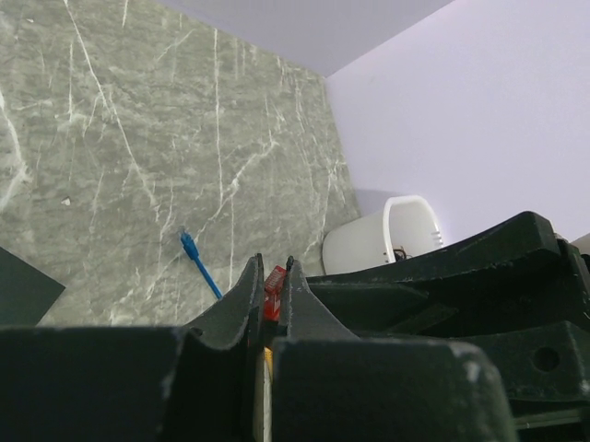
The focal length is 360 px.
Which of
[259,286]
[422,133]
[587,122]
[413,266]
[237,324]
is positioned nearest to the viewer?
[237,324]

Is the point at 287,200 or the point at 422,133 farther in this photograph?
the point at 422,133

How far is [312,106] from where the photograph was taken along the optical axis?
777mm

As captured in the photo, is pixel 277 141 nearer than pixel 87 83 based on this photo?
No

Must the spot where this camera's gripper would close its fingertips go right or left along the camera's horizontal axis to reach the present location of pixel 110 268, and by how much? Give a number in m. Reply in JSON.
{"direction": "left", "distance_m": 0.181}

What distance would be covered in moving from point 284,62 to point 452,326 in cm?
69.4

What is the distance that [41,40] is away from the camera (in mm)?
370

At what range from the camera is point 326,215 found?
2.317 feet

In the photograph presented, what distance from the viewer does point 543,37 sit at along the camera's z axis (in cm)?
61.8

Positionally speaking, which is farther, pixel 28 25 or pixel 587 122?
pixel 587 122

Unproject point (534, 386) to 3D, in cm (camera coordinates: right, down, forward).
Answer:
(6.9, 4.7, 10.2)

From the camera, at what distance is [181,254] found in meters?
0.43

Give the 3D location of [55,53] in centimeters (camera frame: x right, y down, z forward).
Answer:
(-25.2, -17.9, 37.7)

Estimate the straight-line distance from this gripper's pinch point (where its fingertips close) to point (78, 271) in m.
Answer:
0.28

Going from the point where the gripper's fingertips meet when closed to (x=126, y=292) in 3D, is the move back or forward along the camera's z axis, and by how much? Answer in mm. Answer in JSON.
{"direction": "forward", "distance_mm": 222}

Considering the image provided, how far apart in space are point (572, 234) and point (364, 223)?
1.204 feet

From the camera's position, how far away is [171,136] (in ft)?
1.53

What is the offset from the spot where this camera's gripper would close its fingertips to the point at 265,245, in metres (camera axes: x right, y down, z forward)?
(-0.038, 0.016, 0.402)

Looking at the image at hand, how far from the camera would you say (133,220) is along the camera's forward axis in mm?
398

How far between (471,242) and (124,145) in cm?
39.0

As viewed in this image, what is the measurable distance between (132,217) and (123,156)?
73 millimetres

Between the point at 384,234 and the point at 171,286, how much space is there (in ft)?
1.02

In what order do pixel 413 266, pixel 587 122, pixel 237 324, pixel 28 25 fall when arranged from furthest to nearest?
pixel 587 122 → pixel 28 25 → pixel 413 266 → pixel 237 324

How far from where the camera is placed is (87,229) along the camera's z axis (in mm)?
357

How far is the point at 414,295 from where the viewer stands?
0.15 m

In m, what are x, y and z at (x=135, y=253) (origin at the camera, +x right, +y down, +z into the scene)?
(-0.171, 0.033, 0.390)

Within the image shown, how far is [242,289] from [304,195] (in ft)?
1.86
